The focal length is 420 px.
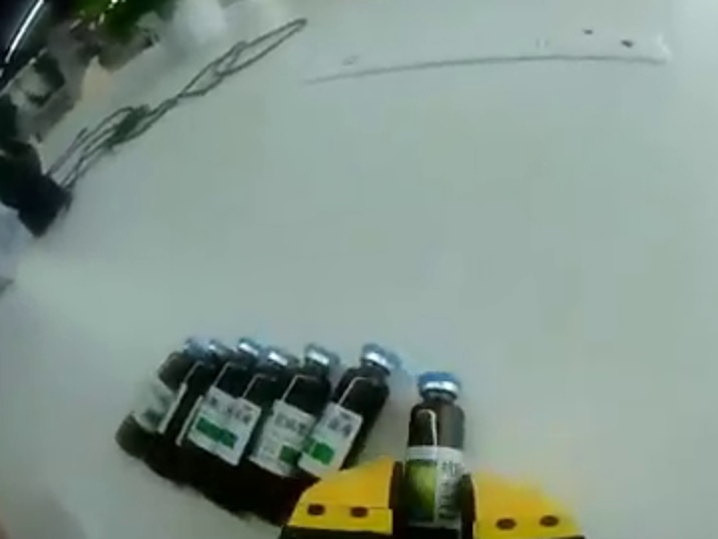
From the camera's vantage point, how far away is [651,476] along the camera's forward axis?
9.4 centimetres

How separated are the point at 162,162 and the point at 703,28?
1.660 feet

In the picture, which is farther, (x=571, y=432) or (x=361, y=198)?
(x=361, y=198)

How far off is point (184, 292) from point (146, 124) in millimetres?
377

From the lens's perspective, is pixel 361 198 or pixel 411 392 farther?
pixel 361 198

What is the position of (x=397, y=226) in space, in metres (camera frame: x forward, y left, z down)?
(0.200, -0.018, -0.020)

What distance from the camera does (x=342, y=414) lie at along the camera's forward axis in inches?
5.36

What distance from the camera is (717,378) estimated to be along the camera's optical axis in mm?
99

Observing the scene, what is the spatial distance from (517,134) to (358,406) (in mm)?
162

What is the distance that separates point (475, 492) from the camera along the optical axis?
3.57 inches

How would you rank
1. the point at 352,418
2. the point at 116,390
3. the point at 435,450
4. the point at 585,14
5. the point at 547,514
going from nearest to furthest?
the point at 547,514 < the point at 435,450 < the point at 352,418 < the point at 116,390 < the point at 585,14

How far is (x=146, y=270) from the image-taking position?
0.907ft

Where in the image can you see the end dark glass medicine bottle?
(431, 454)

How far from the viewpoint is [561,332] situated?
0.447 ft

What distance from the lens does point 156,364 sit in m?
0.21

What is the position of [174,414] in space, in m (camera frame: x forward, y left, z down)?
(0.166, 0.084, 0.062)

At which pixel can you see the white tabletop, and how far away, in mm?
(685, 234), 134 mm

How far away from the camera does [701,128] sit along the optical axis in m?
0.16

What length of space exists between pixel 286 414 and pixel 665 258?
0.513 ft
